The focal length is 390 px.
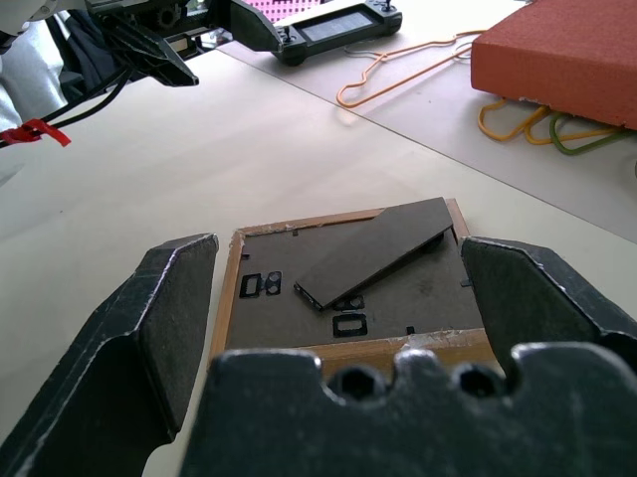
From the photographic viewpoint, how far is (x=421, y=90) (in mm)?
430

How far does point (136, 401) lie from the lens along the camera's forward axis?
0.06 metres

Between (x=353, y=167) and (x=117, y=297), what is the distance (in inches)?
12.11

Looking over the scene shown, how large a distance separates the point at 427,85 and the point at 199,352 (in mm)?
427

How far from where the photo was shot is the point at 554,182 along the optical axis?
0.971ft

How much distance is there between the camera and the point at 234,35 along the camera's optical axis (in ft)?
1.00

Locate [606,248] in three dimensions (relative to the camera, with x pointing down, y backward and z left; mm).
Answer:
(7, -245, -184)

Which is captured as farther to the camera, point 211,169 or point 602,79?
point 211,169

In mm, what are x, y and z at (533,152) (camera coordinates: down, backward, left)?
(-70, -325, -183)

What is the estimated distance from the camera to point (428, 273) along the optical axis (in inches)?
9.25

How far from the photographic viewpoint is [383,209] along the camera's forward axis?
0.945ft

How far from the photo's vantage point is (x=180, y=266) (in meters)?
0.08

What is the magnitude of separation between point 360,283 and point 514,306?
0.16m

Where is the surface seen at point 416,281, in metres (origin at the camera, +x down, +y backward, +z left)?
(0.026, -0.233, -0.061)

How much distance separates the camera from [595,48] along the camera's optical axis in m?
0.31

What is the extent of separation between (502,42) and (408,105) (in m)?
0.10

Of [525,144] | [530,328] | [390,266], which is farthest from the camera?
[525,144]

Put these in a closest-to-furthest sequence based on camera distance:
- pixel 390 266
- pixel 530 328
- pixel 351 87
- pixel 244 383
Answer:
pixel 244 383, pixel 530 328, pixel 390 266, pixel 351 87

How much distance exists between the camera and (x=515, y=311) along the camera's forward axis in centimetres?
7.7

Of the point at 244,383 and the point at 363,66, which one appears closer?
the point at 244,383

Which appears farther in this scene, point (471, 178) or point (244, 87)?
point (244, 87)

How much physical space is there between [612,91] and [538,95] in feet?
0.18

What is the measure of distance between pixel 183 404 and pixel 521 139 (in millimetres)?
356
